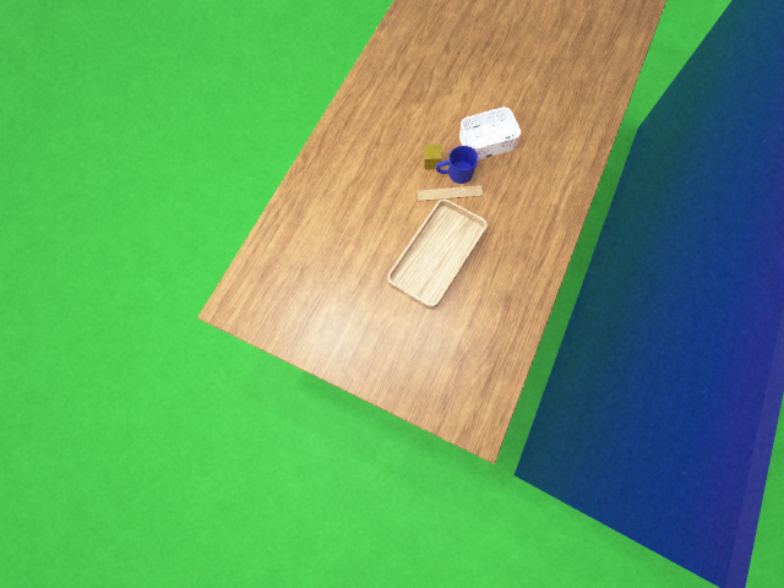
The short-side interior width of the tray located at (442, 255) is 12.3 cm.
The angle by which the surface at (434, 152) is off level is 2°.
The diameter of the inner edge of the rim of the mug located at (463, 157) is 6.7 cm.
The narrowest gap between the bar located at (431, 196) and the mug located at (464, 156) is 1.2 cm.
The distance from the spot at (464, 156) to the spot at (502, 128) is 14.9 cm.
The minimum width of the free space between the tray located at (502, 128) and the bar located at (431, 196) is 7.7 cm.
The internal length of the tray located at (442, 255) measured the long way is 24.3 cm.
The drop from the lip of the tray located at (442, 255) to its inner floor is 2.5 cm.
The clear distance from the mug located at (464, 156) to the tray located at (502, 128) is 1.2 cm.
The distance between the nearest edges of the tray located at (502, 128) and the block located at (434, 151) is 6.3 cm.
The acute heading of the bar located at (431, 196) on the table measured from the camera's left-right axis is 3°.
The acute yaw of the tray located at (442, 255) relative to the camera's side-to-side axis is 57°.
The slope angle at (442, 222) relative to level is 0°.
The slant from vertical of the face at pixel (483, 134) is 90°.
